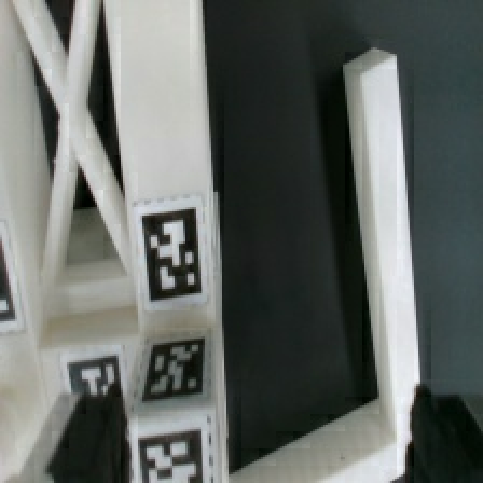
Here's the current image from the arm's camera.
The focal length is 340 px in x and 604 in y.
- Plotting raw top-origin pixel (x, y) centers on a standard y-up chart, which point sits nearer the chart's top, the small tagged block at <11, 309> or the square tag at <169, 233>?
- The small tagged block.
- If this photo were printed as a transparency, would the small tagged block at <11, 309> appear on the right or left when viewed face-up?
- Left.
- If I stand where the camera is, which way do I move my hand to go from the small tagged block at <11, 309> to the square tag at <169, 233>, left or right?
- Right.
- Scanning sideways across the image, starting from which edge, right or left, would the square tag at <169, 233> turn up sooner?
- Left.
